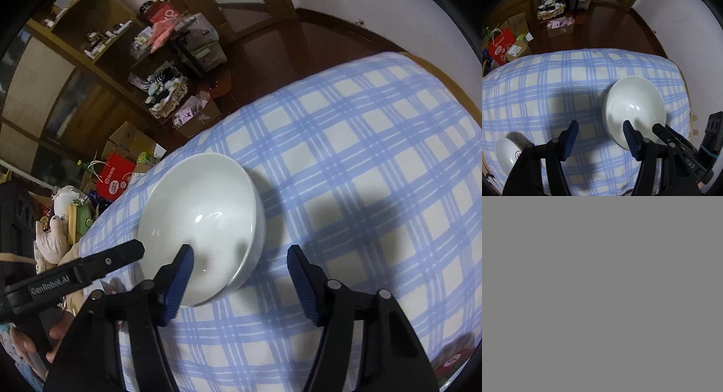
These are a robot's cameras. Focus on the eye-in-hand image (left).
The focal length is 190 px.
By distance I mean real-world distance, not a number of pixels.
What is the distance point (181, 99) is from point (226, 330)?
3.593 ft

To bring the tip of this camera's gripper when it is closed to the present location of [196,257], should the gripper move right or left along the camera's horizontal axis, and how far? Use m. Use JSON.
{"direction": "left", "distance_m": 0.049}

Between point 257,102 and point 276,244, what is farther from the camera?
point 257,102

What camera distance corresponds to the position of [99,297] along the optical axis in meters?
0.060

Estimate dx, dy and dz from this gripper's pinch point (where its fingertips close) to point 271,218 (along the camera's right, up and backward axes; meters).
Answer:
(0.028, 0.019, -0.041)

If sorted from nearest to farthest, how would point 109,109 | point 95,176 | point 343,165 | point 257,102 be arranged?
point 343,165, point 257,102, point 95,176, point 109,109

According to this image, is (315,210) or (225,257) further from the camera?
(225,257)

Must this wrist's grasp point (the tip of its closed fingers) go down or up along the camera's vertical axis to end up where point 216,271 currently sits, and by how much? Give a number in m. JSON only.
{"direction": "down", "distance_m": 0.036}

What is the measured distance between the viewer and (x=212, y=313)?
164mm

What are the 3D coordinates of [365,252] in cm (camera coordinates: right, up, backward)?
(10.1, -4.2, -12.1)

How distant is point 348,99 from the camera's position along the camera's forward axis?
0.157 metres

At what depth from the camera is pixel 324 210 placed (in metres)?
0.148

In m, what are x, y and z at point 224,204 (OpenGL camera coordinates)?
(-0.016, -0.004, -0.186)

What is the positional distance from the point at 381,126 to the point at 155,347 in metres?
0.228

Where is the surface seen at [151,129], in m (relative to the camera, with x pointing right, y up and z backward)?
(-0.615, 0.485, -1.111)

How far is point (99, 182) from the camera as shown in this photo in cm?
76.1

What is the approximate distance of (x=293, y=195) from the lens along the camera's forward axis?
0.545ft

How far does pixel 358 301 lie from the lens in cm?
6.2

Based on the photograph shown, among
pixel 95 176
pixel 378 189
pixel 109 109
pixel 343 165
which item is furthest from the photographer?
pixel 109 109

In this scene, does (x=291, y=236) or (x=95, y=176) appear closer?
(x=291, y=236)

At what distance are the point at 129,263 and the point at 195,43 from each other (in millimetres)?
1289

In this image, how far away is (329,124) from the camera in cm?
16.1

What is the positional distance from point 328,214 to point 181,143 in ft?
3.132

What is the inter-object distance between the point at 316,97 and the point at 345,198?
0.122m

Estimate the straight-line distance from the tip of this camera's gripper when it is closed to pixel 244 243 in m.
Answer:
0.050

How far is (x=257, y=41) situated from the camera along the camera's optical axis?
109.0cm

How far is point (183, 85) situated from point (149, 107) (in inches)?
9.72
